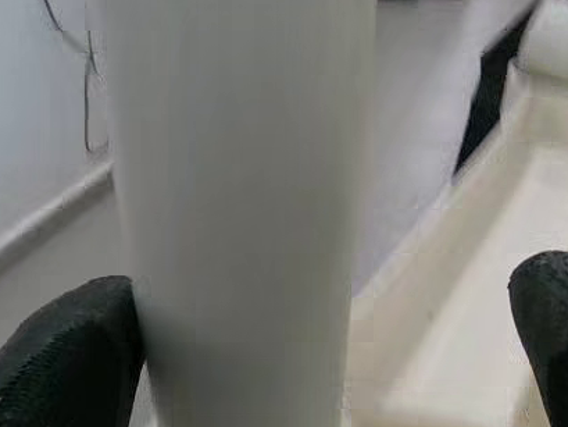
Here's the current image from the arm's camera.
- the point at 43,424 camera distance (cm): 6.4
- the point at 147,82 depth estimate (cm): 6.9
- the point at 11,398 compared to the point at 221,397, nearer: point at 11,398
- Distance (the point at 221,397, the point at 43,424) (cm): 2.9
